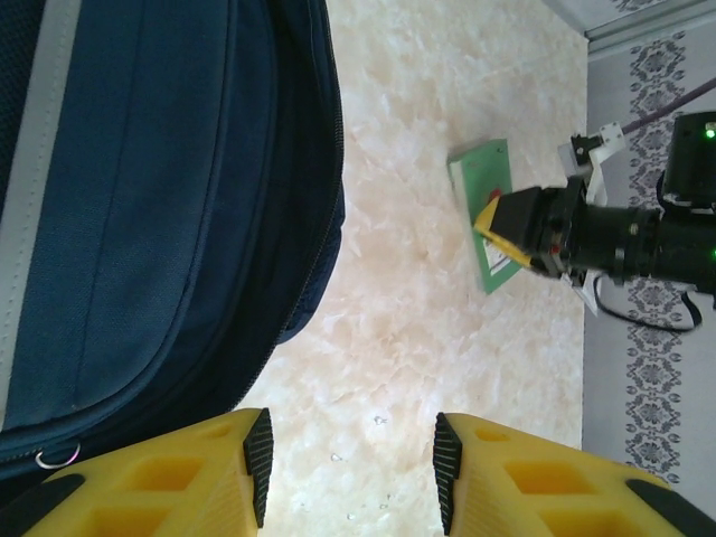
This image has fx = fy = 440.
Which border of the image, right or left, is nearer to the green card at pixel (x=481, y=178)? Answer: right
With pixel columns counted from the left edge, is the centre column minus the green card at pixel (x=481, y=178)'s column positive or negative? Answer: negative
